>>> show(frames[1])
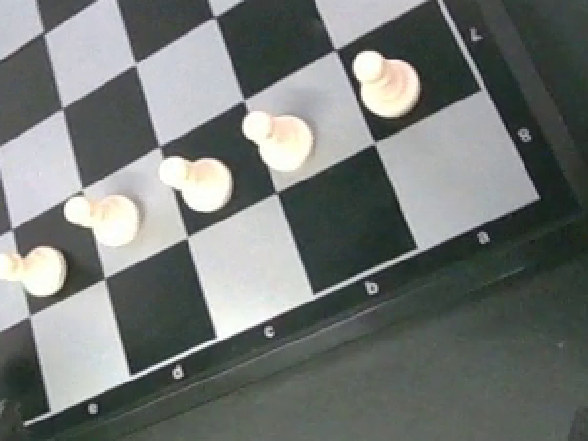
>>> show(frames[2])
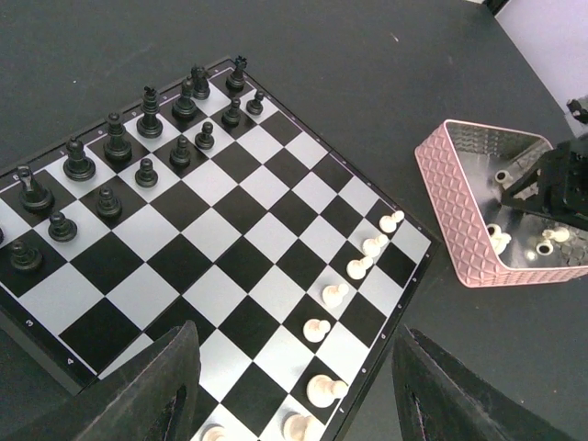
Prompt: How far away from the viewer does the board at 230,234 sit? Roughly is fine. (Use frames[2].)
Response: 27cm

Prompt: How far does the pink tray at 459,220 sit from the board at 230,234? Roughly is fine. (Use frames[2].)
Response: 22cm

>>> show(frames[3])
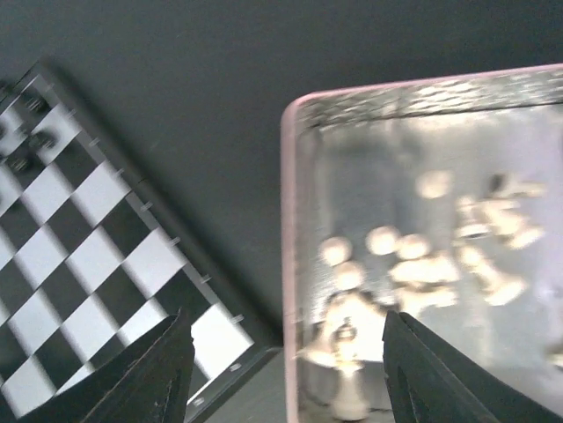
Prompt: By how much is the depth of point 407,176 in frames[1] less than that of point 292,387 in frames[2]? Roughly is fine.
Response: 3cm

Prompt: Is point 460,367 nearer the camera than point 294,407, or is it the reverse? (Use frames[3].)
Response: Point 460,367

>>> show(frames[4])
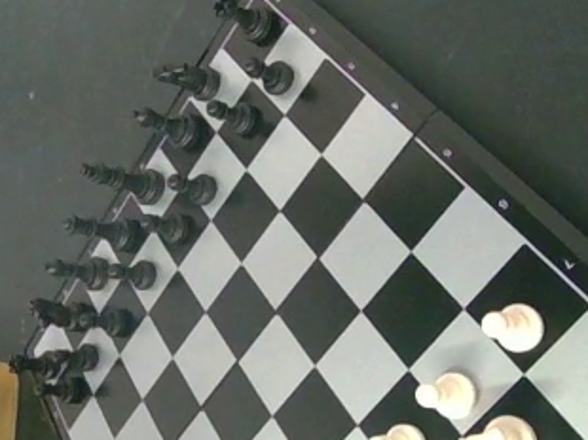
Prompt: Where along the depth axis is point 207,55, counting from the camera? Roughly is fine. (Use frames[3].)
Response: 25cm

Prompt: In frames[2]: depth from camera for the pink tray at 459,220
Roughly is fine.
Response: 35cm

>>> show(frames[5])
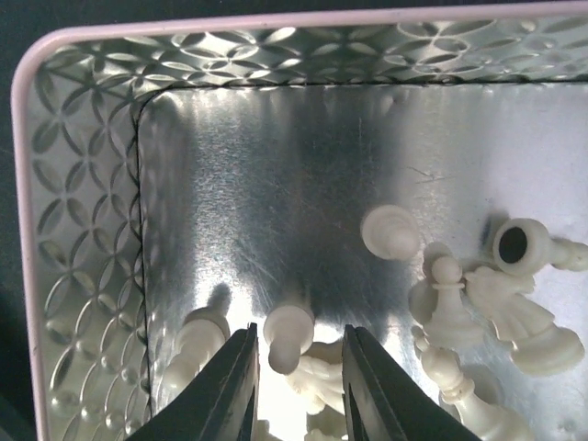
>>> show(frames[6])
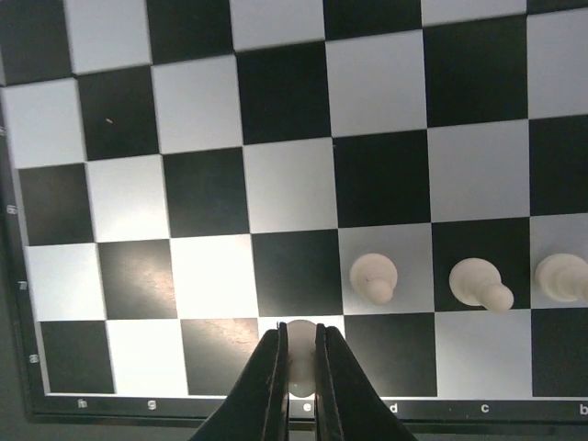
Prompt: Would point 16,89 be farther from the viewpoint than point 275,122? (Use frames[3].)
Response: Yes

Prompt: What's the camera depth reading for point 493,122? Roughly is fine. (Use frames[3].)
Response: 20cm

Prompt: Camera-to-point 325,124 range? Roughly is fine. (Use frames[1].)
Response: 22cm

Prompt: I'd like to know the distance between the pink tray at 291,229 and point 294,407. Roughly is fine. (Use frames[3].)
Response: 9cm

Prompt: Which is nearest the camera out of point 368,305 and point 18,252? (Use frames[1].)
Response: Point 368,305

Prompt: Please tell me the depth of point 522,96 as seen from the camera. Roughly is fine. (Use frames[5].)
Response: 10cm

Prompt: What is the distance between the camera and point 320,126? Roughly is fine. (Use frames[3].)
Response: 22cm

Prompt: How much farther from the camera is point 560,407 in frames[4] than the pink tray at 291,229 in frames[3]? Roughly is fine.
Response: 6cm

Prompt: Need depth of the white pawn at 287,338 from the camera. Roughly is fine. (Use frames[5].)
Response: 10cm

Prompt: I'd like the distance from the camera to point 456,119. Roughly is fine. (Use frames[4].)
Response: 30cm

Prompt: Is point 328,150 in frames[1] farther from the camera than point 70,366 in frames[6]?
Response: Yes

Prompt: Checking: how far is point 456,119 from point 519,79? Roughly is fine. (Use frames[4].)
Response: 3cm

